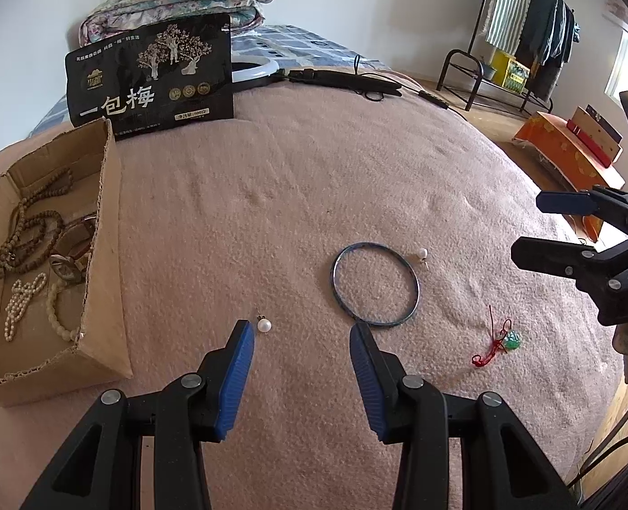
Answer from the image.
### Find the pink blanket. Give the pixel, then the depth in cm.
[321, 177], 26.4 cm

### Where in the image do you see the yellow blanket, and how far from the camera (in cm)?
The camera can't see the yellow blanket from here.

